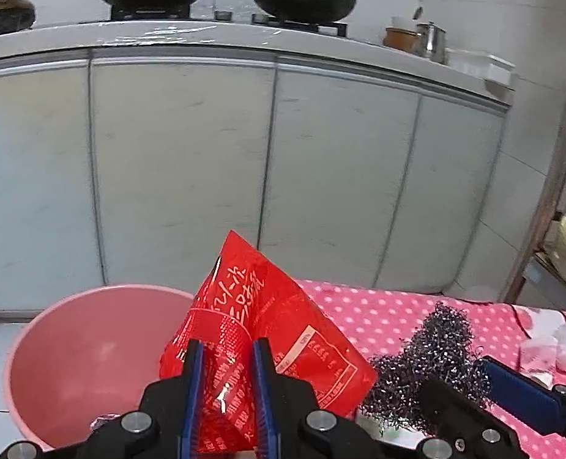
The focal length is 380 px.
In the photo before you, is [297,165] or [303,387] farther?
[297,165]

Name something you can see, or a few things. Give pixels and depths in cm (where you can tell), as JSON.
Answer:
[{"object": "metal shelf rack", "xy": [563, 148]}, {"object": "pink bin", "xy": [86, 362], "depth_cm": 36.3}, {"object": "red snack wrapper", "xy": [264, 325], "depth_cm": 13.7}]

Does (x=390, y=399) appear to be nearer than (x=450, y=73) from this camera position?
Yes

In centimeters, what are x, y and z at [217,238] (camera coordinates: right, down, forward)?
(-16.1, 2.2, 91.9)

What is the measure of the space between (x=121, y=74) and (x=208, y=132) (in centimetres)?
22.8

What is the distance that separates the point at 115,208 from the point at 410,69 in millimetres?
788

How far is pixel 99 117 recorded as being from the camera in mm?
697

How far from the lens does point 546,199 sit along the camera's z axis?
545 mm

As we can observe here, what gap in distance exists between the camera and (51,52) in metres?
0.597

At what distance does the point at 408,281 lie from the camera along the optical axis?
1.209 metres

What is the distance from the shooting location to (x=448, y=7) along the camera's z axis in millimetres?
1160

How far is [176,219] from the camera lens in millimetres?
861

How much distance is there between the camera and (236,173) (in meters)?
0.853

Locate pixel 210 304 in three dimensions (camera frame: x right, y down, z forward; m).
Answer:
(-0.026, 0.027, 0.131)

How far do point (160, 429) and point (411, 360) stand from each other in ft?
0.388

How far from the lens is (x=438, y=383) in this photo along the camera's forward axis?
136 millimetres

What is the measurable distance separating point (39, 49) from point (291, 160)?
61.5 cm

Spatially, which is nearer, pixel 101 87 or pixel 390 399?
pixel 390 399
